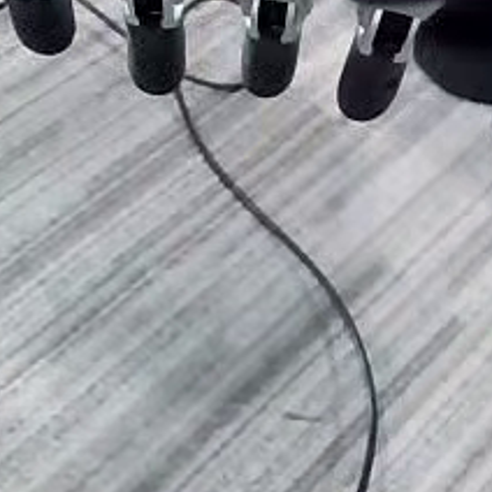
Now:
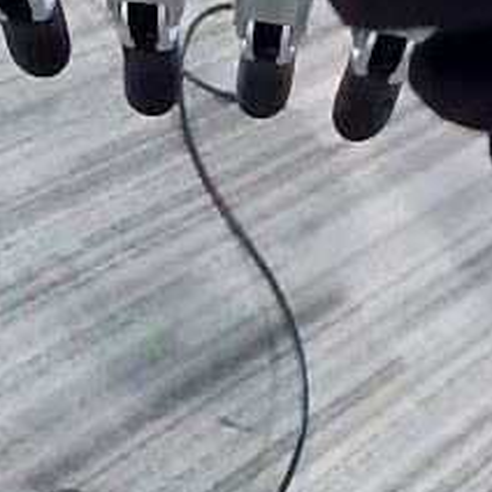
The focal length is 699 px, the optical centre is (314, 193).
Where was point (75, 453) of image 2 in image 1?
[150, 475]
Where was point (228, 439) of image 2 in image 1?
[299, 433]
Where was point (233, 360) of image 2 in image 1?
[287, 352]
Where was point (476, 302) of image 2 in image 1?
out of view
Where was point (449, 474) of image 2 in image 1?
out of view
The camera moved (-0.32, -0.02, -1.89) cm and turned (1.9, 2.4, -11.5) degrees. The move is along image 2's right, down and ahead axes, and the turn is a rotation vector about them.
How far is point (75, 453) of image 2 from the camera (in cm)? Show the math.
In image 1: (150, 475)
Lens distortion: small
Without the rotation = (150, 475) rotated by (-1.9, -2.4, 11.5) degrees = (60, 463)
Disparity in x = 60 - 75 = -15 px
Pixels from centre = 60 - 314 = -254 px
Depth = (focal length * move right - pixels from centre * move ahead) / disparity = (699 * (-0.32) - (-254) * (-1.89)) / (-15) = (-223.68 - 480.06) / (-15) = -703.74 / (-15) = 46.9 cm
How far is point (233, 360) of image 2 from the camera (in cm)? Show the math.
In image 1: (287, 352)
Lens distortion: small
Without the rotation = (287, 352) rotated by (-1.9, -2.4, 11.5) degrees = (224, 365)
Disparity in x = 224 - 233 = -9 px, too small to triangulate
Depth by eye: about 51.3 cm
